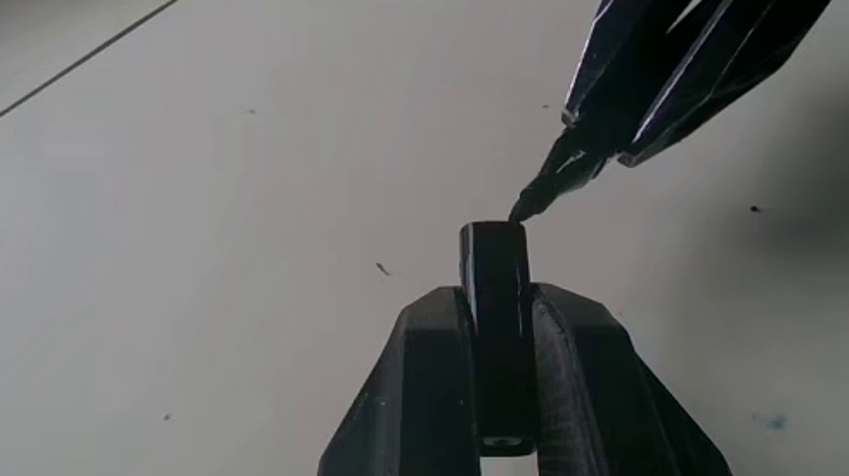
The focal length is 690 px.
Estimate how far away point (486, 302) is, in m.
0.094
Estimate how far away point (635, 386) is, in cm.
7.0
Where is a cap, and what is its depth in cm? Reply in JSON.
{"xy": [496, 272], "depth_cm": 9.6}
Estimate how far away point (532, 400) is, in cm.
8.8
